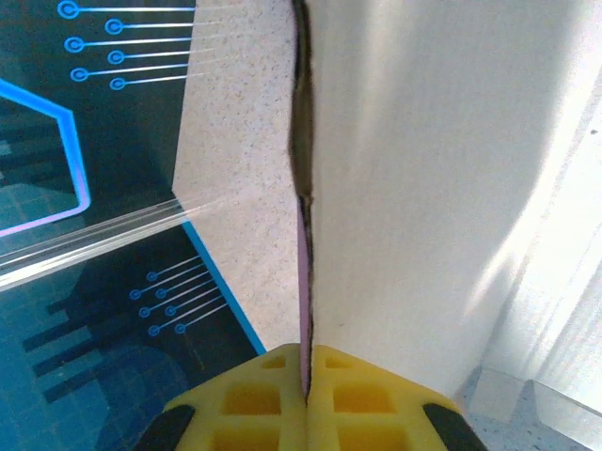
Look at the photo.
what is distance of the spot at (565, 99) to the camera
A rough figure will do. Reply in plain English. The spot at (565, 99) lies at roughly 0.18 m from the camera.
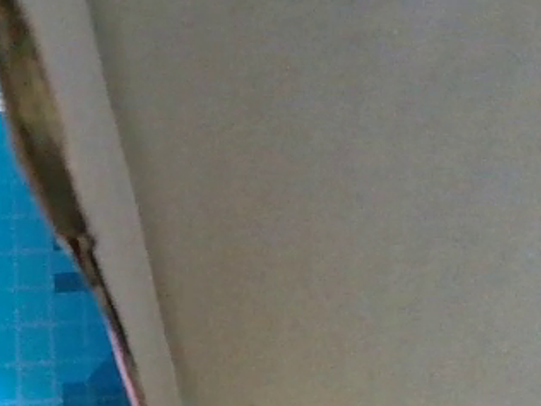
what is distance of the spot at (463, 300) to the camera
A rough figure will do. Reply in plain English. The spot at (463, 300) lies at roughly 0.13 m from the camera.
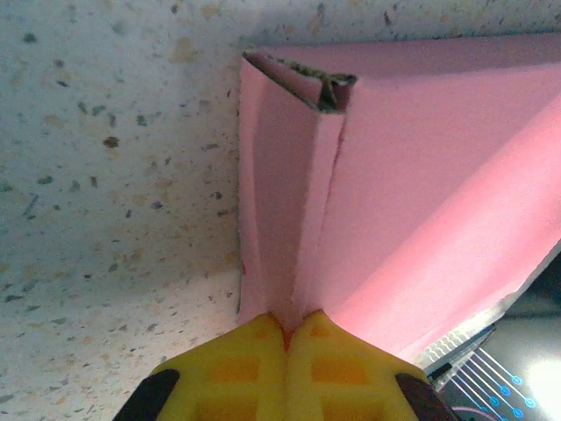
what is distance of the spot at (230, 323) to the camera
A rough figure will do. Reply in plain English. The spot at (230, 323) lies at roughly 0.12 m from the camera.
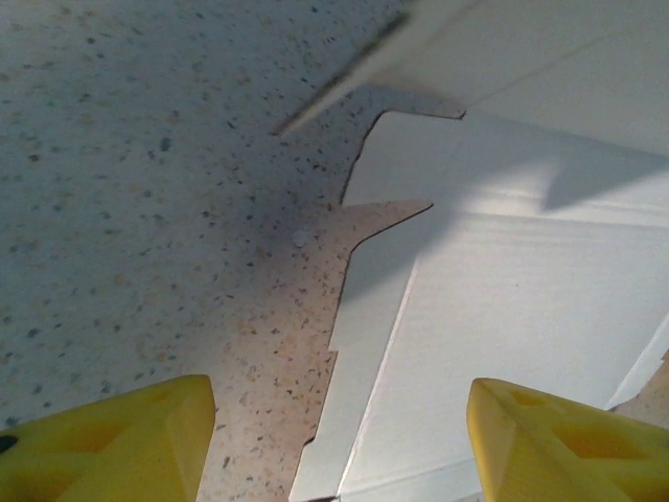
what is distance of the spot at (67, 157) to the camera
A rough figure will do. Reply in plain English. The spot at (67, 157) lies at roughly 0.14 m from the camera.
